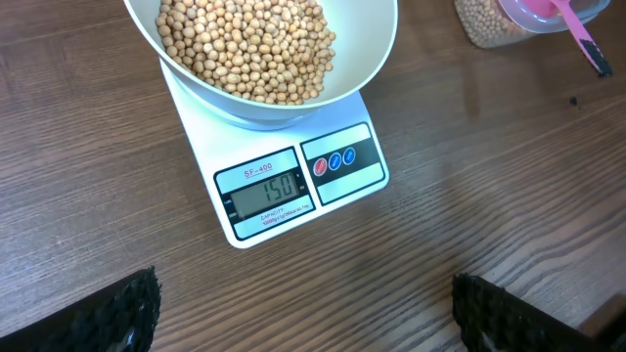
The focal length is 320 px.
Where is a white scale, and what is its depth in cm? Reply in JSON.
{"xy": [286, 174], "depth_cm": 25.6}
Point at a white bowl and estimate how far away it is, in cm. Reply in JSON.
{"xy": [362, 20], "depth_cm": 23.9}
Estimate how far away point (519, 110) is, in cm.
37.8
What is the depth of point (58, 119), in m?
0.23
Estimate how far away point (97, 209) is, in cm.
22.7
